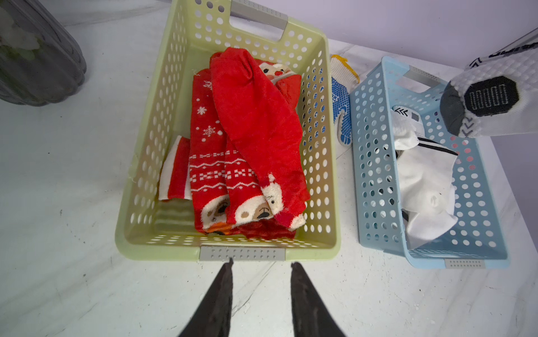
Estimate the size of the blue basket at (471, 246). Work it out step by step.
Physical span ≈ 29.9 cm
Opposite edges: (421, 70), (435, 268)
Span in pixels = √((435 − 421)² + (268 − 70)²) = 198 px
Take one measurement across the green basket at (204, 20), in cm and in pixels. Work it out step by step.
Physical span ≈ 21.1 cm
Opposite edges: (139, 130), (333, 130)
Span in pixels = 333 − 139 = 194 px
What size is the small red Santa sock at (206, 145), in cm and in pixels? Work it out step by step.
Physical span ≈ 20.2 cm
Opposite edges: (203, 69), (211, 225)
Span in pixels = √((211 − 203)² + (225 − 69)²) = 156 px
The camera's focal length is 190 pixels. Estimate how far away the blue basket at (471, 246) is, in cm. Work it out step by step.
Distance = focal length × physical span ÷ span in pixels = 190 × 29.9 ÷ 198 = 28.7 cm
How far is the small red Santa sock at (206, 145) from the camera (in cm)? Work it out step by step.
Distance = focal length × physical span ÷ span in pixels = 190 × 20.2 ÷ 156 = 24.6 cm
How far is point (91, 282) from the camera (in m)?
0.197
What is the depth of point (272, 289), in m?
0.248
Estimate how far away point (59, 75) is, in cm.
20.8
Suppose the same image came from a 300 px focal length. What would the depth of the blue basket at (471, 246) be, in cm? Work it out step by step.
Distance = focal length × physical span ÷ span in pixels = 300 × 29.9 ÷ 198 = 45.3 cm
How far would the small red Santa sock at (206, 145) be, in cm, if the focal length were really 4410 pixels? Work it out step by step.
Distance = focal length × physical span ÷ span in pixels = 4410 × 20.2 ÷ 156 = 571.0 cm
